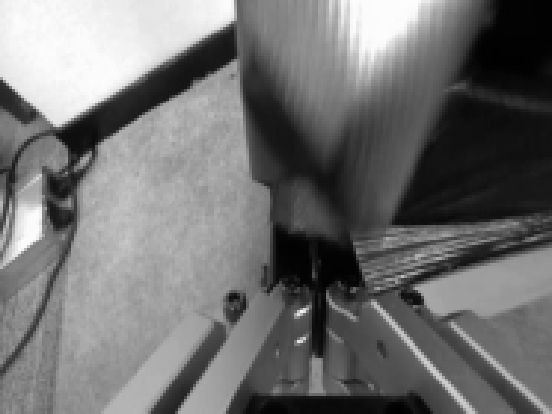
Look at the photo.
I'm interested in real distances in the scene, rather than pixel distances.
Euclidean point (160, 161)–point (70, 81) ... 19.9 cm.
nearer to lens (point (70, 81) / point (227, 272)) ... Point (227, 272).
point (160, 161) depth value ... 50.5 cm.
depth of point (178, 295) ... 40.1 cm.
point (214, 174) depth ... 46.1 cm.
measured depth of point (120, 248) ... 45.9 cm.
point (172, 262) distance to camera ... 42.3 cm.
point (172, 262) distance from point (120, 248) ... 10.6 cm.
